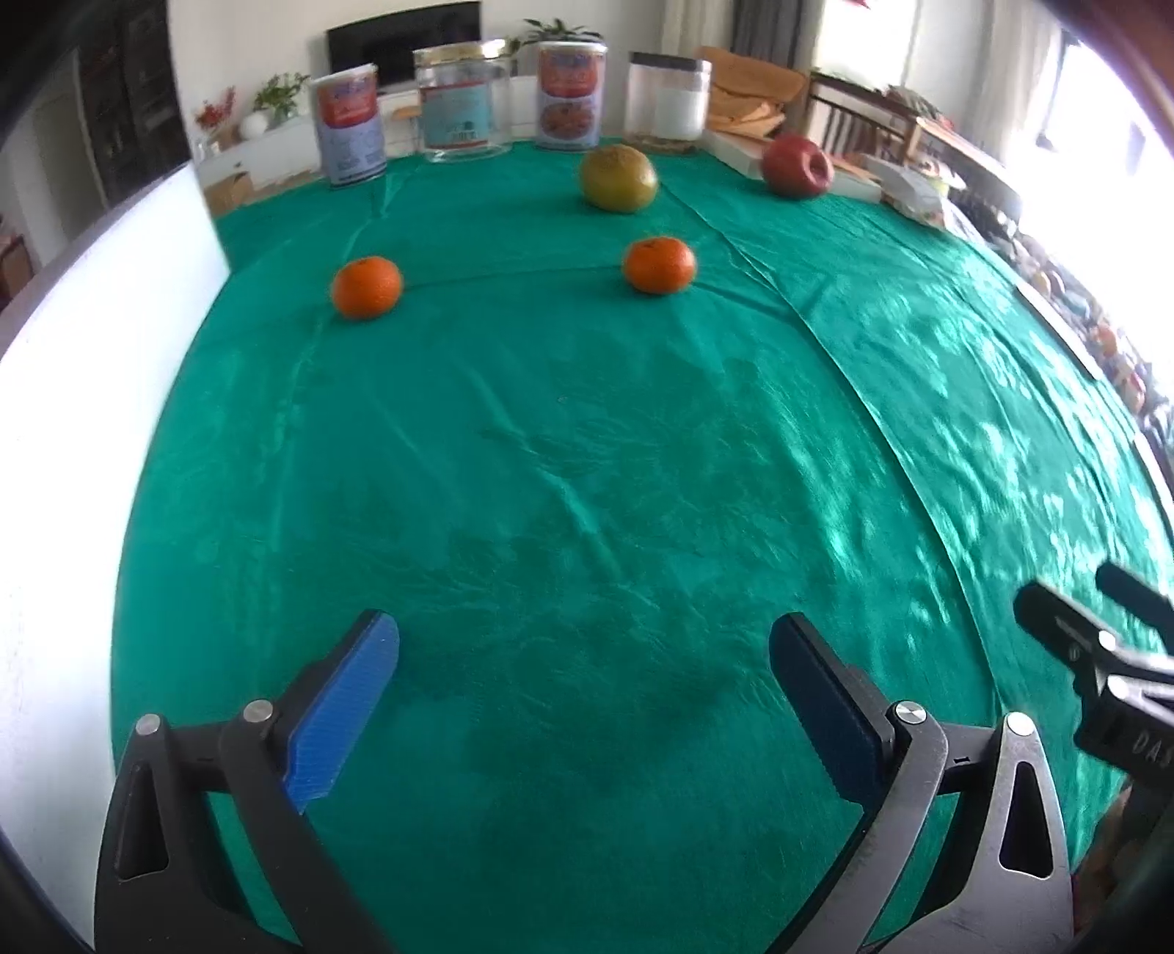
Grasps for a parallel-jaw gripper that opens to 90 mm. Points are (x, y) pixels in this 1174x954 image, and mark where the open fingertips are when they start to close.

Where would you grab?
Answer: [[585, 280], [722, 278]]

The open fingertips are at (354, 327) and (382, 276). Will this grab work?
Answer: Yes

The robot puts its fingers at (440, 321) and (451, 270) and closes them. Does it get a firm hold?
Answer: No

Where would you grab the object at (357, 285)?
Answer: [[310, 324], [423, 271]]

